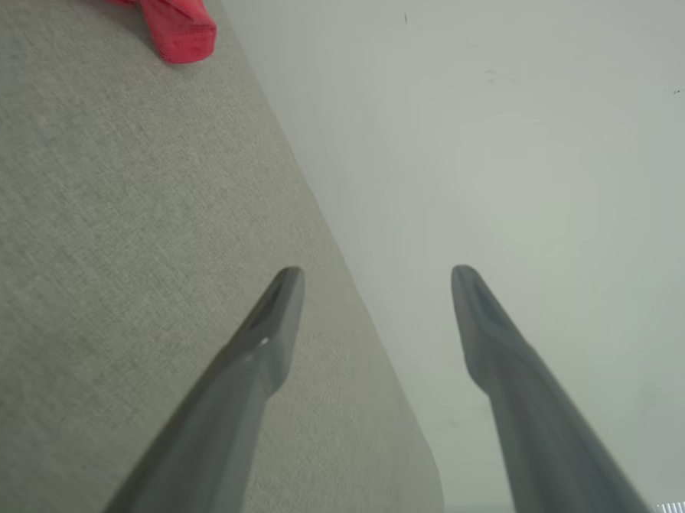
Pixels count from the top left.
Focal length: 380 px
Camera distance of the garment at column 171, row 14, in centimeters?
About 22.2 cm
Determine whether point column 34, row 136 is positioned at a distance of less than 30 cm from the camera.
Yes
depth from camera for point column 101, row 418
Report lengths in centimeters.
About 16.9 cm
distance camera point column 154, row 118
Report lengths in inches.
About 9.2 in
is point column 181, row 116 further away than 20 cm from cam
Yes
